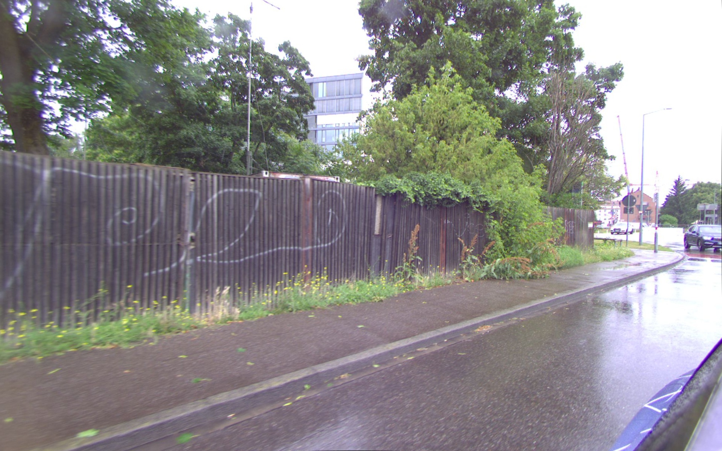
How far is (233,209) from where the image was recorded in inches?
216

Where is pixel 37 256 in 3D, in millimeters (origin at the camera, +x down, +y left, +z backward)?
(364, 3460, -4055)

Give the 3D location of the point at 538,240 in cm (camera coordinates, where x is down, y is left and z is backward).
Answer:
(53, -516, -1055)

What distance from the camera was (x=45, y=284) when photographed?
4.09 metres

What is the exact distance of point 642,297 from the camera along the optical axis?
781cm

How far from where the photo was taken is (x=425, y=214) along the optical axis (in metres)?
8.51

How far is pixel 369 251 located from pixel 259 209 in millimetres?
2524

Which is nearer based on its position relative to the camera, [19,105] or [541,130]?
[19,105]

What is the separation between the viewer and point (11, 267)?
3.92 metres

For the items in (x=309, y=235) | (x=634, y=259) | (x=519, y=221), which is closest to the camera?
(x=309, y=235)

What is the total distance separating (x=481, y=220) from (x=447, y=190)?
2.45 meters

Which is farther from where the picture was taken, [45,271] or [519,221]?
[519,221]

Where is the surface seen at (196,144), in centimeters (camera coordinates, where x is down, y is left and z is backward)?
(-417, 901, -2113)

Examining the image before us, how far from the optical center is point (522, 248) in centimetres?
1007

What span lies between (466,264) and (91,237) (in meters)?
7.96

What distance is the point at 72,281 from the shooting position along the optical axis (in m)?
4.25

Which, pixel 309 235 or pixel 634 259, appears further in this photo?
pixel 634 259

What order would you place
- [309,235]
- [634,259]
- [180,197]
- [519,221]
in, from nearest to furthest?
[180,197]
[309,235]
[519,221]
[634,259]

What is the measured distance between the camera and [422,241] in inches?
337

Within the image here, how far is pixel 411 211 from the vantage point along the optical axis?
321 inches

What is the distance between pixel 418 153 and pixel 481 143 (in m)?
2.00

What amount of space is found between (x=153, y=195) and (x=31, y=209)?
1173mm

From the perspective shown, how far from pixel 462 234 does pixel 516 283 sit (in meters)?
1.73
